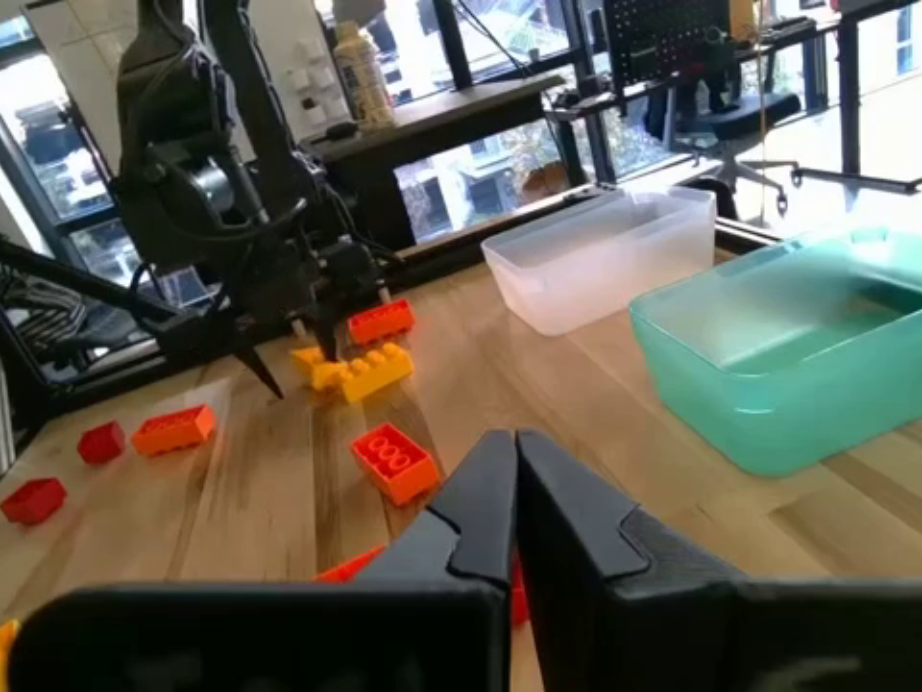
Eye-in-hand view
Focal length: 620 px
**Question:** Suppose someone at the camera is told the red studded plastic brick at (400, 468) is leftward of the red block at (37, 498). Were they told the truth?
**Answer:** no

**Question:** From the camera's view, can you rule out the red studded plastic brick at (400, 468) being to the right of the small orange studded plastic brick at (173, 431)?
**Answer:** no

